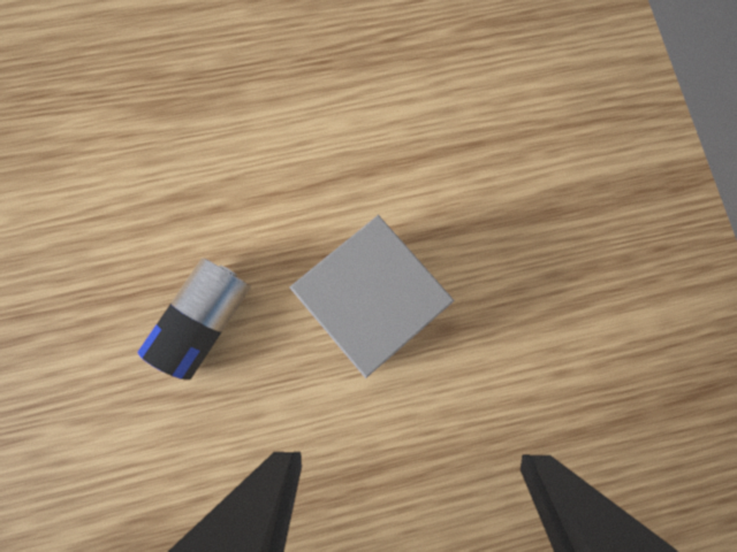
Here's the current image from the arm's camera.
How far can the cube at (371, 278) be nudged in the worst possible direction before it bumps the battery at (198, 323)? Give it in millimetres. 23
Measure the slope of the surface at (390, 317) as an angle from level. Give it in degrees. 0
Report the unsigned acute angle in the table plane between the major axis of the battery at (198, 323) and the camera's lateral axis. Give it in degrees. 59
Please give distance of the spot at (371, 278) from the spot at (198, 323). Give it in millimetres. 78
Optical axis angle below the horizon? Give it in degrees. 80
